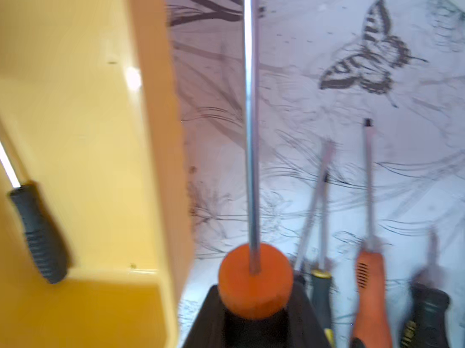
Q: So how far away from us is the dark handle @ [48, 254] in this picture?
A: 21.0cm
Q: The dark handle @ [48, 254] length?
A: 7.4cm
